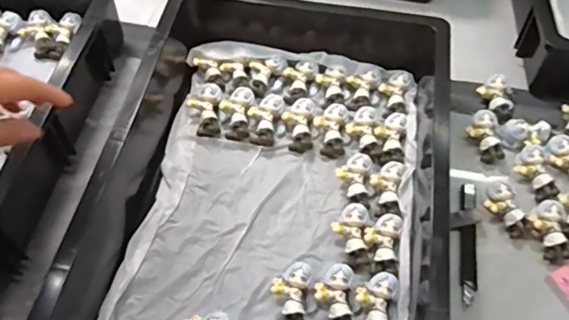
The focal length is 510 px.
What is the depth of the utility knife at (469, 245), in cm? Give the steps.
Opposite edges: (466, 183), (468, 307)
Physical span parallel to the image plane ≈ 12.3 cm
Span in pixels = √((468 − 466)² + (307 − 183)²) = 124 px
Distance from the camera = focal length × physical span / span in pixels = 510 × 12.3 / 124 = 50.6 cm
